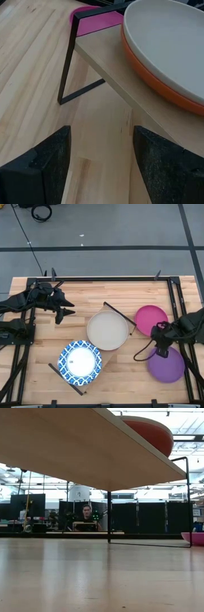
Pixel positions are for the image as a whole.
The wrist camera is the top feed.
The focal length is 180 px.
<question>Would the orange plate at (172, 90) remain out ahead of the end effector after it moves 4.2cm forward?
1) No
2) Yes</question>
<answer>2</answer>
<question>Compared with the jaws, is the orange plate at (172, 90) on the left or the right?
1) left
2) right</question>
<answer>2</answer>
